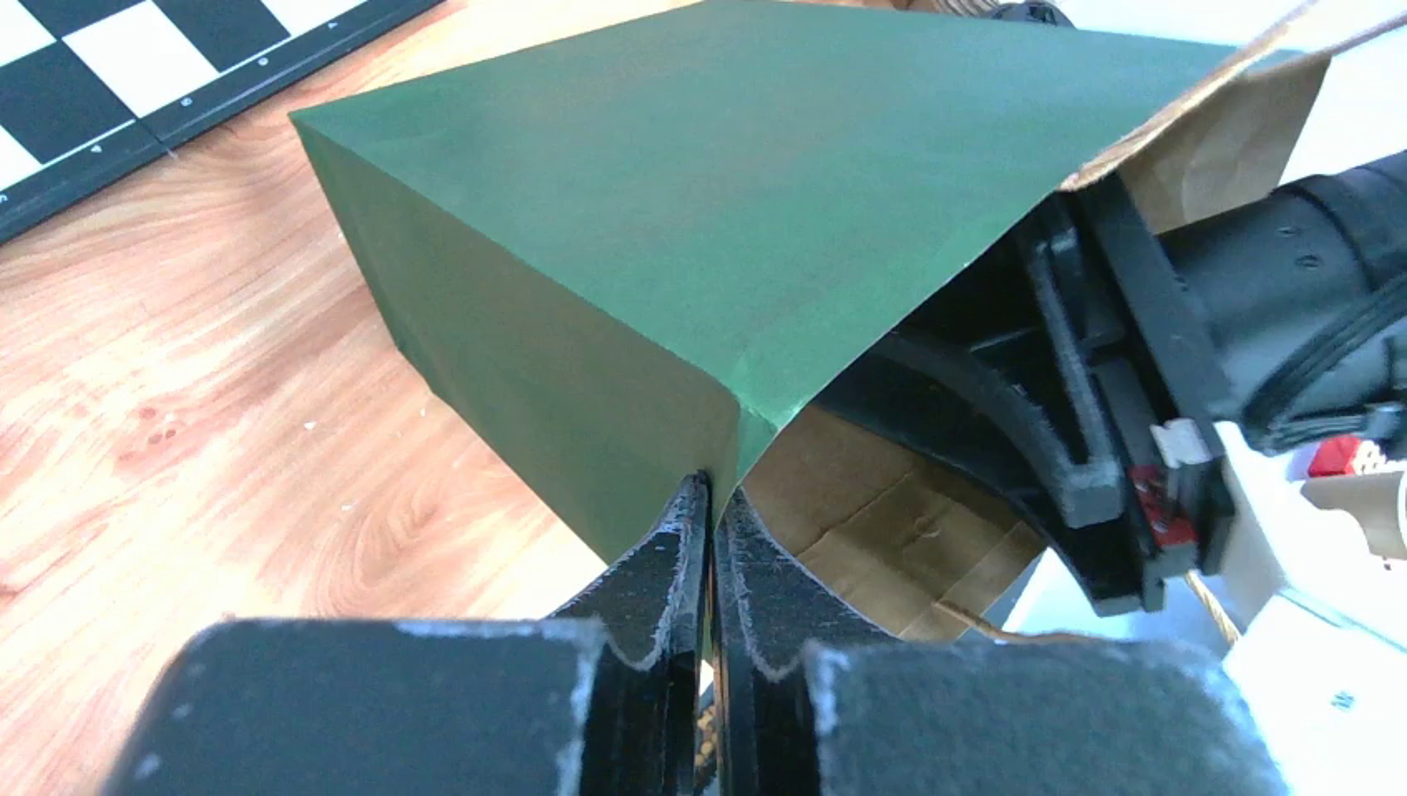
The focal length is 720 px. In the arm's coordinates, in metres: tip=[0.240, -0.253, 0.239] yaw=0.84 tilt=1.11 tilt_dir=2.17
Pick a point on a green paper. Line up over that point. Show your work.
Green paper: at (657, 206)
Where the gripper would land: (505, 506)
Gap right in the picture ≈ -0.007 m, after correcting for the viewing angle (in raw pixels, the point is right of the landing spot)
Gap up in the picture ≈ 0.068 m
Picture right, in the arm's axes = (cos(yaw), sin(yaw)) = (cos(0.84), sin(0.84)) = (0.667, 0.745)
Picture up, in the arm's axes = (-sin(yaw), cos(yaw)) = (-0.745, 0.667)
Move = gap right × picture right + gap up × picture up = -0.007 × (0.667, 0.745) + 0.068 × (-0.745, 0.667) = (-0.055, 0.040) m
Goal = tip + move = (0.240, -0.253) + (-0.055, 0.040) = (0.185, -0.213) m
Distance to move = √((-0.055)² + 0.040²) = 0.068 m
Lined up before the move (within 0.02 m)? 0.068 ≥ 0.02, so no
